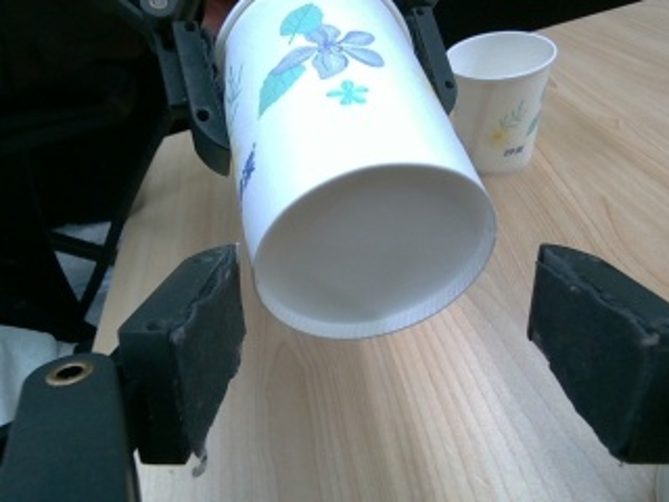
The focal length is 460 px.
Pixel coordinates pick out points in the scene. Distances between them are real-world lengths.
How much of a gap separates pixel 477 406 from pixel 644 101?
30.8cm

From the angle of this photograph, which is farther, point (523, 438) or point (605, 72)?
point (605, 72)

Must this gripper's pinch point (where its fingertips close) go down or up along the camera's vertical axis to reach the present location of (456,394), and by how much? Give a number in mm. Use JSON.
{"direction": "down", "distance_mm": 64}

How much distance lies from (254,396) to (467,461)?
11.5 cm

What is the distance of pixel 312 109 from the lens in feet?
0.317

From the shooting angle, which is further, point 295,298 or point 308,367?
point 308,367

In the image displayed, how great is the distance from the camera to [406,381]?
9.19 inches

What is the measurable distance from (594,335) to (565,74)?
16.80 inches

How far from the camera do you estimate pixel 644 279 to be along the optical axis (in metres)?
0.244

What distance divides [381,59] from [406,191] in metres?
0.035

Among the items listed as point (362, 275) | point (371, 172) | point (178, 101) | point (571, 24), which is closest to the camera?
point (371, 172)

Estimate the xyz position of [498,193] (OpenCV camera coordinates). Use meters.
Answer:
(0.117, -0.041, 0.320)

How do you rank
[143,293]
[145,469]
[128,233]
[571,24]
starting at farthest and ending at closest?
[571,24] > [128,233] > [143,293] > [145,469]

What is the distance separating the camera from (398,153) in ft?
0.283

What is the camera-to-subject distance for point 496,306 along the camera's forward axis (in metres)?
0.253

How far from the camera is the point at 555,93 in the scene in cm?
39.9

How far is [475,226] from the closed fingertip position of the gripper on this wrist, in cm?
2.5

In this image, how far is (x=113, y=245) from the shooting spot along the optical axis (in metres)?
0.410

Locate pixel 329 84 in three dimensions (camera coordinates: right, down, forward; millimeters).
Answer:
(-1, -36, 100)

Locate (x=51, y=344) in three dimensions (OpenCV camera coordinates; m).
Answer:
(-0.224, 0.074, 0.365)

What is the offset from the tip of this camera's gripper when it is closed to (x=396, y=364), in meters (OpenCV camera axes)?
(0.020, 0.054, 0.130)

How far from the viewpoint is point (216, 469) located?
0.224 m

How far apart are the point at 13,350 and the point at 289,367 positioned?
0.224 m

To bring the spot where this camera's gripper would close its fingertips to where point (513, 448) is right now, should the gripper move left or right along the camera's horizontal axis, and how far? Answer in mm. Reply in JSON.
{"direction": "right", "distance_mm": 67}

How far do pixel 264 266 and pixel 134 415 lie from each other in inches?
1.52

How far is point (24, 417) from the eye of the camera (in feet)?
0.190
